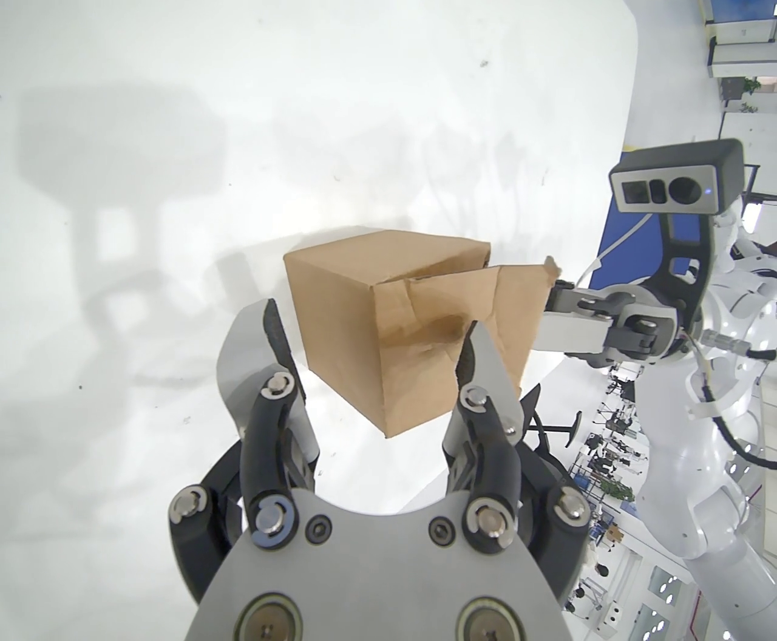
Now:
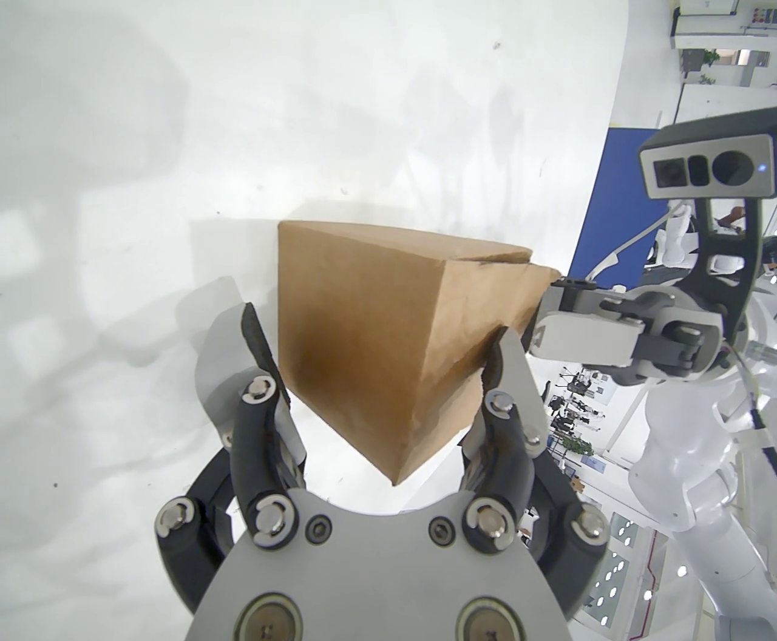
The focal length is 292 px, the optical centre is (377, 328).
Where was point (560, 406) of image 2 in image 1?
[598, 446]
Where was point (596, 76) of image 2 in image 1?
[603, 96]
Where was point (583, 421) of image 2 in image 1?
[623, 463]
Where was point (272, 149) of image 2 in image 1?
[277, 144]
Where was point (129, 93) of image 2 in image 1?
[173, 98]
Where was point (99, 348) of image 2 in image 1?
[134, 282]
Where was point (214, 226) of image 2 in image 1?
[229, 200]
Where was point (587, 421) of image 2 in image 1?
[628, 463]
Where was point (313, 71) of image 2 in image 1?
[313, 86]
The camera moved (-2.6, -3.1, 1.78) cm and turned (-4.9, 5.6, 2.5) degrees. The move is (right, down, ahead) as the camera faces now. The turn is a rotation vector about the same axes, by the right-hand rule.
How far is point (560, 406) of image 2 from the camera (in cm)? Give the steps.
In image 1: (598, 446)
Lens distortion: too large to triangulate
Depth by eye ≈ 740.6 cm
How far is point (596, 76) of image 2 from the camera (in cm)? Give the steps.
In image 1: (603, 96)
Lens distortion: too large to triangulate
Depth by eye ≈ 33.2 cm
